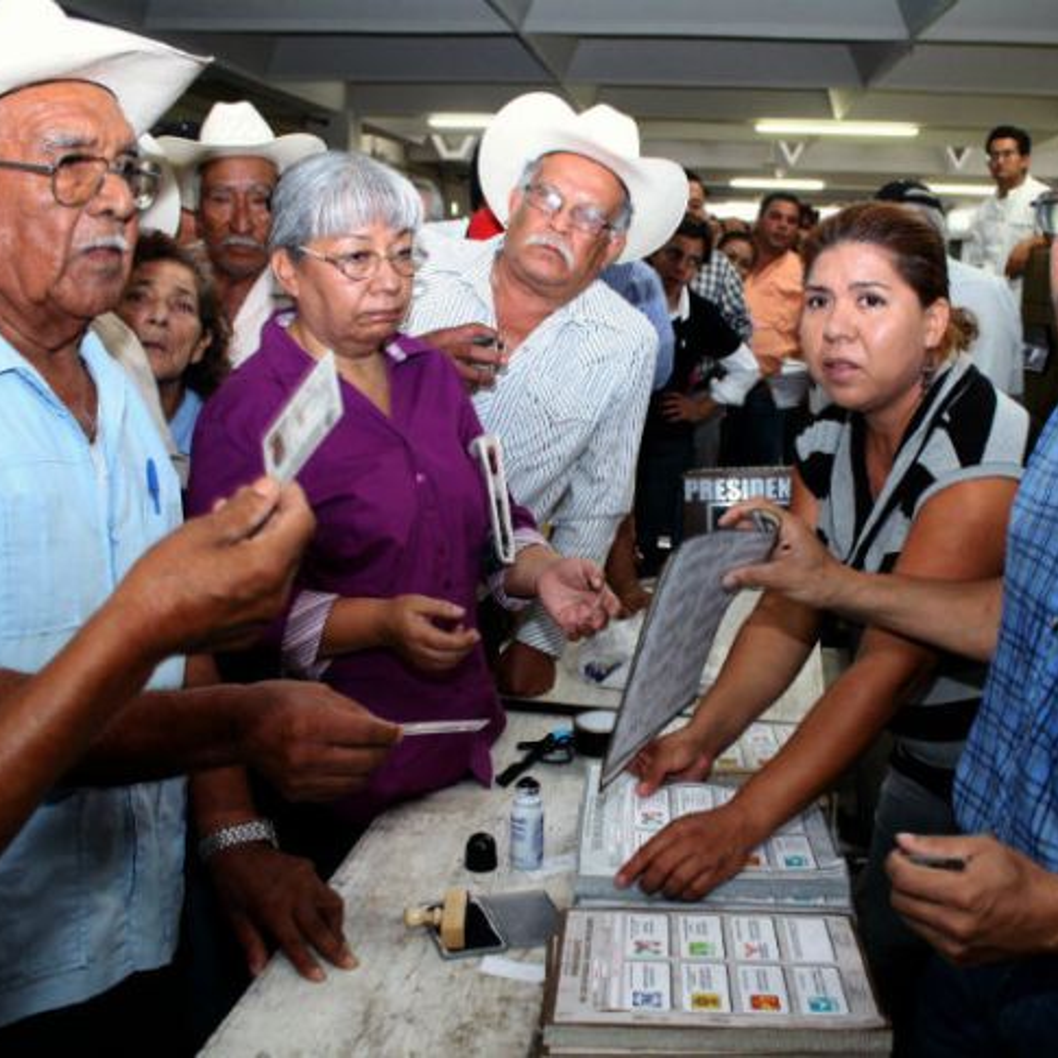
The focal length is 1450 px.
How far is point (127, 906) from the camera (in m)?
1.301
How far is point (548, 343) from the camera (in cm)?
206.5
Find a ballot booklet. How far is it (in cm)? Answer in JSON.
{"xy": [751, 886], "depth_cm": 130.2}
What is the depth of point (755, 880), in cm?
130.1
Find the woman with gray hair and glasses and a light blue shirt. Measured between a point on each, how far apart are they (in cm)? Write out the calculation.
Woman with gray hair and glasses: pixel (374, 511), depth ≈ 148.8 cm
Light blue shirt: pixel (16, 614), depth ≈ 117.9 cm
Offset in the image plane ≈ 25.4 cm
Depth offset = 148.8 − 117.9 = 30.9 cm
Straight-line distance = √(offset in the image plane² + depth offset²) = √(25.4² + 30.9²) = 40.0 cm
